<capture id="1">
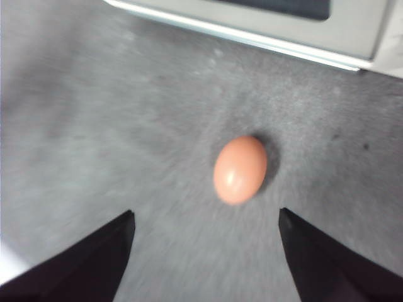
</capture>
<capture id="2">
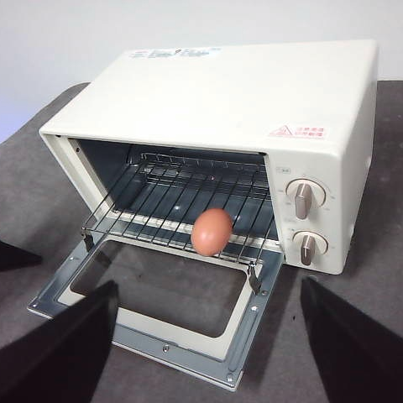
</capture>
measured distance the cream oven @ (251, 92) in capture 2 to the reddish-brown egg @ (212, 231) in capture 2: 6.2in
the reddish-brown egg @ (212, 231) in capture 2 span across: 1.7in
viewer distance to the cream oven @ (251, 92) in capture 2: 16.0in
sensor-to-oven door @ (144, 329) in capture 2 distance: 17.7in
